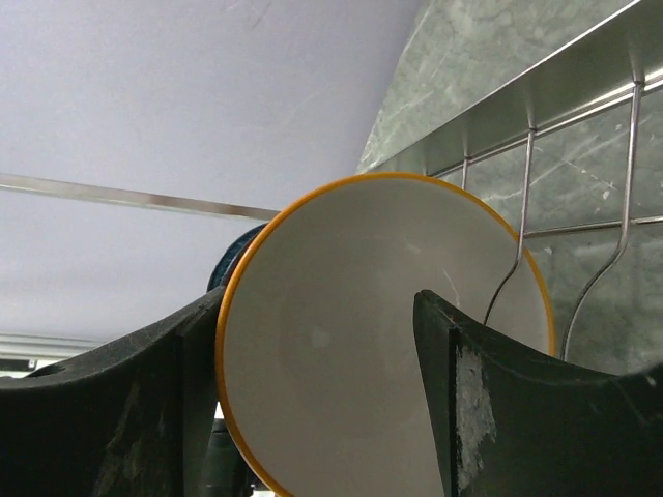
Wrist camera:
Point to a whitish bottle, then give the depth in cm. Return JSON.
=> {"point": null, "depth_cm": null}
In the actual world, the yellow-rimmed bowl at (362, 352) is how far from the spot at (243, 463) (cm)? Roughly is fine. Return JSON.
=> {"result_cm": 38}
Find out if the spot at (92, 456) is farther than 3.1 cm from the camera
Return JSON.
=> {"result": true}
Depth-wise, the spot at (29, 288) or the spot at (104, 65): which comes first? Return JSON.
=> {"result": "spot at (104, 65)"}
